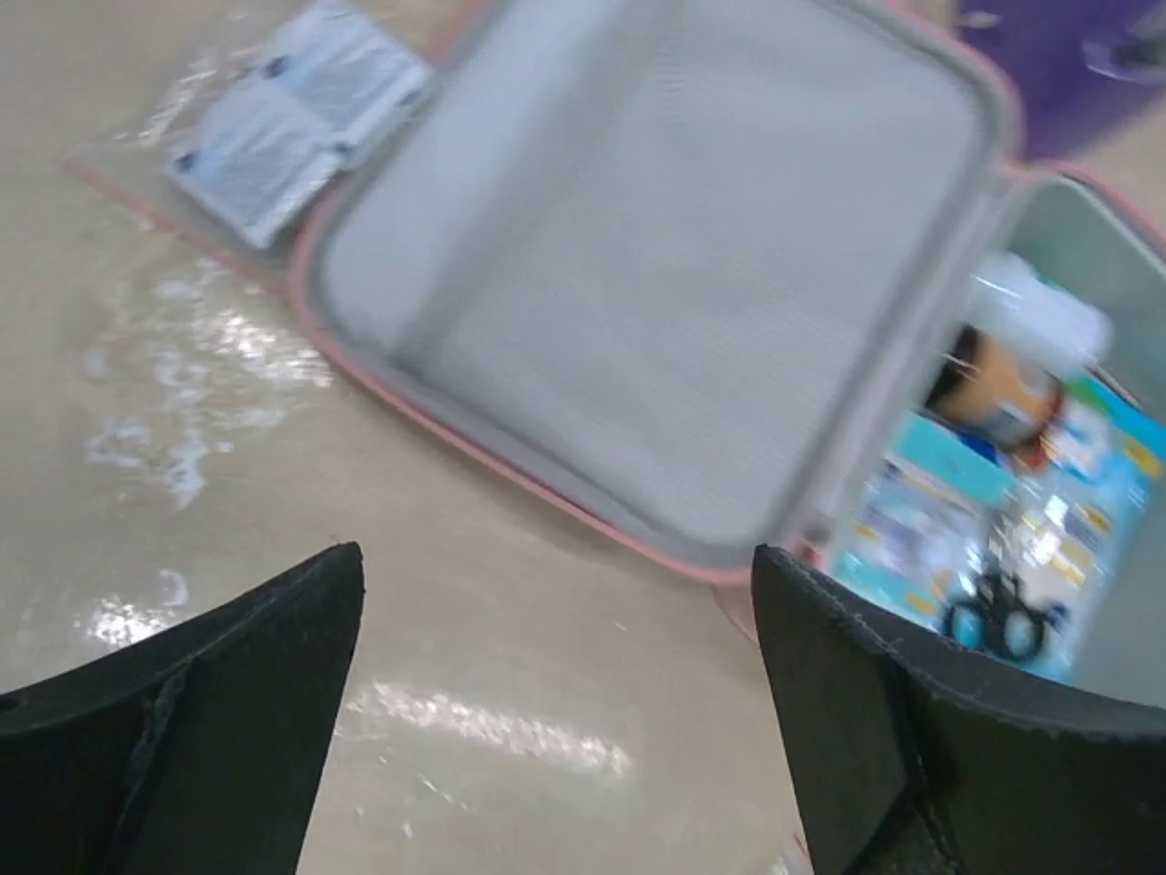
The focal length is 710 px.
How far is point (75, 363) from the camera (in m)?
0.263
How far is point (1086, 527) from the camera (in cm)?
39.0
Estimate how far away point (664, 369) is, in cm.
27.5
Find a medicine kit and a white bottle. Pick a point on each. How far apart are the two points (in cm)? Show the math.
Medicine kit: at (658, 250), depth ≈ 27.8 cm
White bottle: at (1063, 336), depth ≈ 35.0 cm
Gap in the image plane ≈ 20.9 cm
Depth gap = 35.0 − 27.8 = 7.2 cm
Total distance = √(gap in the image plane² + depth gap²) = √(20.9² + 7.2²) = 22.1 cm
